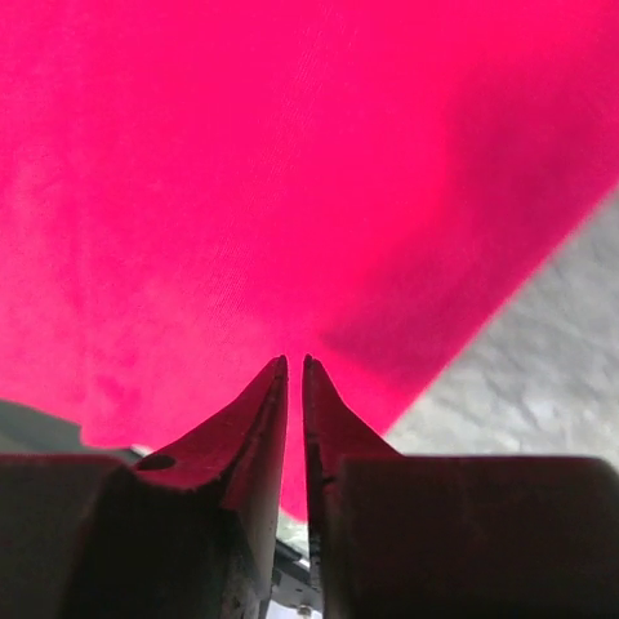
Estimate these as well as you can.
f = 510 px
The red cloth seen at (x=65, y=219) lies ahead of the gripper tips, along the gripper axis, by 2.6 centimeters.
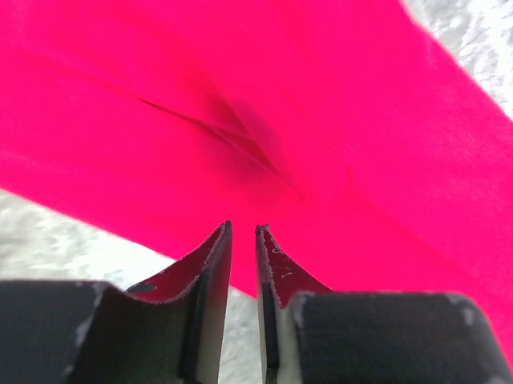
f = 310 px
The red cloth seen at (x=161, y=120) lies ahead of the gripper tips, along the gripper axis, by 7.1 centimeters.
